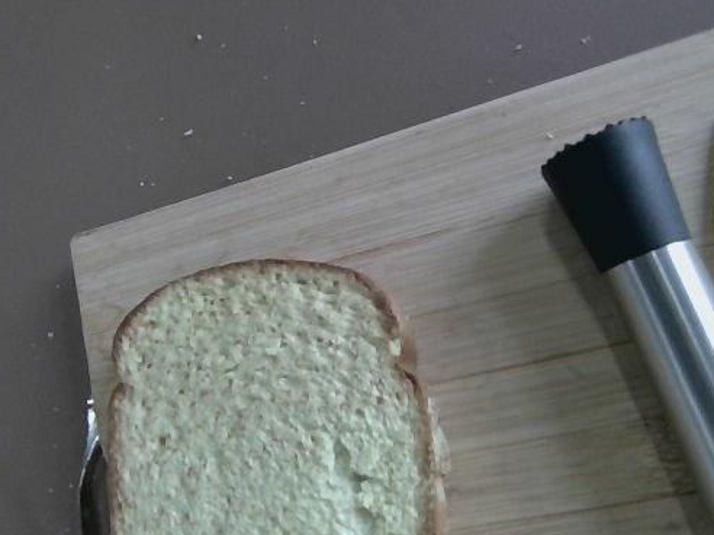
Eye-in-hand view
1. Tell me the distance from the viewpoint to point x=483, y=65.
(1) 16.5 centimetres
(2) 53.1 centimetres
(3) 36.0 centimetres
(4) 24.4 centimetres
4
2. Now find how far point x=211, y=308 is from point x=349, y=280.
(1) 4.8 centimetres
(2) 19.3 centimetres
(3) 38.6 centimetres
(4) 9.7 centimetres
1
3. How far does point x=211, y=308 lie from the point of view of this shot?
(1) 10.3 centimetres
(2) 22.4 centimetres
2
4. Check whether the distance from the camera to point x=700, y=251 is below 10 centimetres.
(1) No
(2) Yes
1
5. What distance separates point x=29, y=161 from point x=546, y=244?
(1) 207.5 centimetres
(2) 99.0 centimetres
(3) 47.2 centimetres
(4) 22.5 centimetres
4
6. Which has more distance from the camera: point x=29, y=161 or point x=349, y=280?
(1) point x=29, y=161
(2) point x=349, y=280
1
